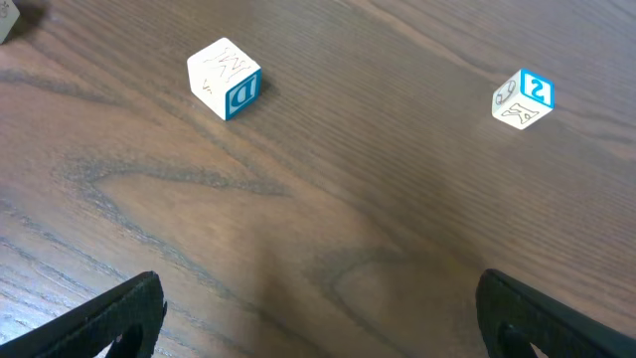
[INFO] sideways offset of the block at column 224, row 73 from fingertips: left 5.1 cm
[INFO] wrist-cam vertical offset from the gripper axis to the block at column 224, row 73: up 5.0 cm
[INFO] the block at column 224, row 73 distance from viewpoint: 17.6 cm
